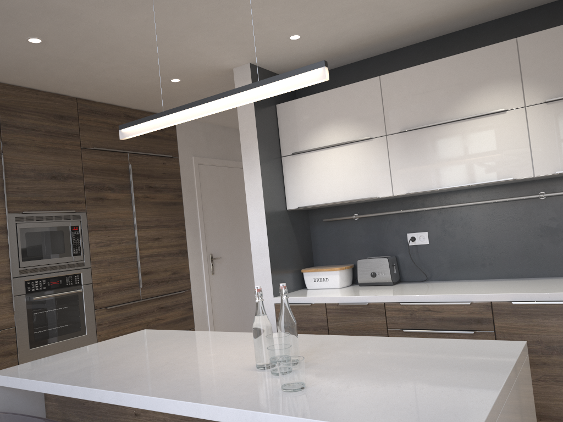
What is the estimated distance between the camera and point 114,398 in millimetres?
1502

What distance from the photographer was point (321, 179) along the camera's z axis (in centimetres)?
345

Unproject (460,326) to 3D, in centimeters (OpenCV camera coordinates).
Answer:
(98, 63, 268)

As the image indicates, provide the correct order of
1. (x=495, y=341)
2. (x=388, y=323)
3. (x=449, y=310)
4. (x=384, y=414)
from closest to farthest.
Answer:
1. (x=384, y=414)
2. (x=495, y=341)
3. (x=449, y=310)
4. (x=388, y=323)

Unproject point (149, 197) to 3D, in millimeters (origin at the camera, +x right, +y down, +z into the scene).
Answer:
(-1159, -119, 4290)

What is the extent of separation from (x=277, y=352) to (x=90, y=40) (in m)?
2.22

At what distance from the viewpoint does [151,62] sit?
3.24 m

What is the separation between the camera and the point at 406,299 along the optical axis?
284 cm

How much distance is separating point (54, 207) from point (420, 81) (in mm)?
2680

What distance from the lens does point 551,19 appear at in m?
2.94

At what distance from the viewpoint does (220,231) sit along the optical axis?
5022mm

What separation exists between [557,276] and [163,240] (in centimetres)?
308

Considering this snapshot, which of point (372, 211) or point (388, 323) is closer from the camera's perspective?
point (388, 323)

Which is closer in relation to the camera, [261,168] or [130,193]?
[261,168]

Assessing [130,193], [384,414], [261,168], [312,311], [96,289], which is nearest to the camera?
[384,414]

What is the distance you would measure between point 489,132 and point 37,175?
3006 millimetres

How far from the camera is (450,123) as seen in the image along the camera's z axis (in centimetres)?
296

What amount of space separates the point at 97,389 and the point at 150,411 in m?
0.24

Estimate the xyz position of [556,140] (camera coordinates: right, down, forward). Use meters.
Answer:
(1.50, -0.38, 2.66)

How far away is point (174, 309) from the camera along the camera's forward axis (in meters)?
4.38

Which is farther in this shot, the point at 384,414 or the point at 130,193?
the point at 130,193

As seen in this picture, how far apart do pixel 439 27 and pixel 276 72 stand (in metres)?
1.20

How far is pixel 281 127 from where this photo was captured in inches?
143
